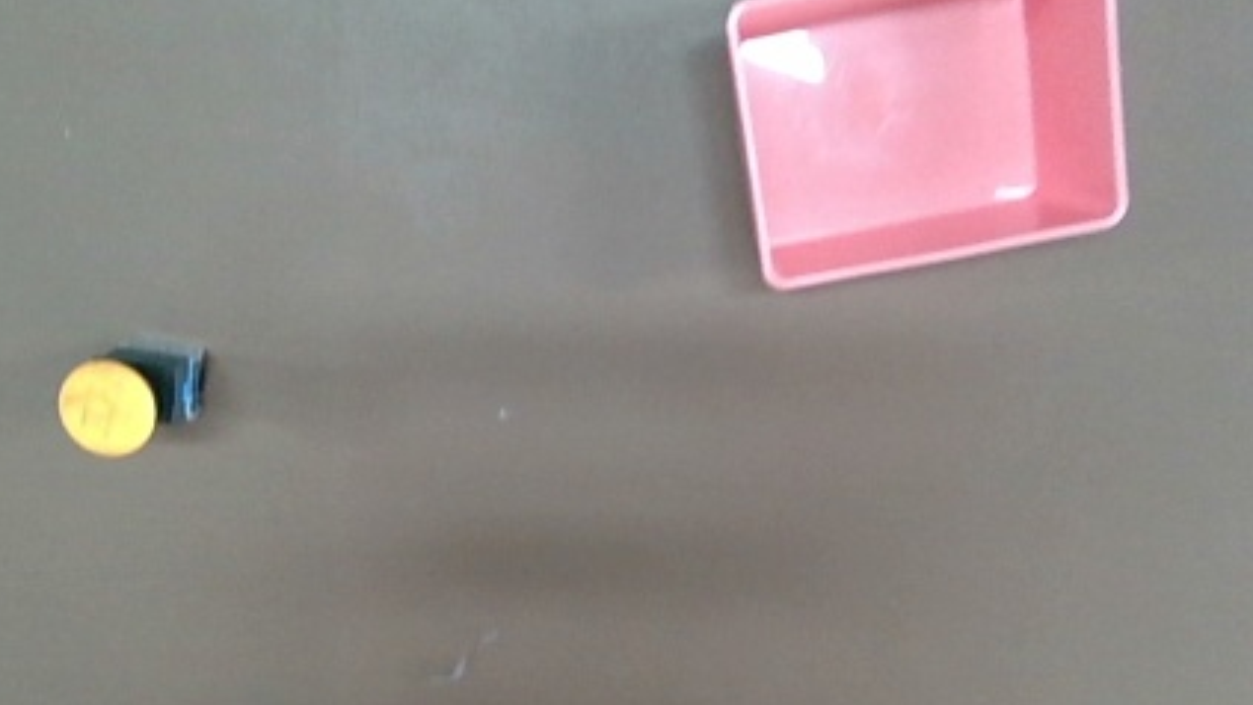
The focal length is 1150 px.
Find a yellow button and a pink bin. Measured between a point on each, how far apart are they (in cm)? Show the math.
Yellow button: at (105, 401), depth ≈ 45.7 cm
Pink bin: at (928, 105), depth ≈ 49.8 cm
Gap in the image plane ≈ 36.7 cm
Depth gap = 49.8 − 45.7 = 4.1 cm
Total distance = √(gap in the image plane² + depth gap²) = √(36.7² + 4.1²) = 36.9 cm
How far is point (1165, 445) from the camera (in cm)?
54.6
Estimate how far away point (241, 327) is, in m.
0.528
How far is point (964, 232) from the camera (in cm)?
47.6
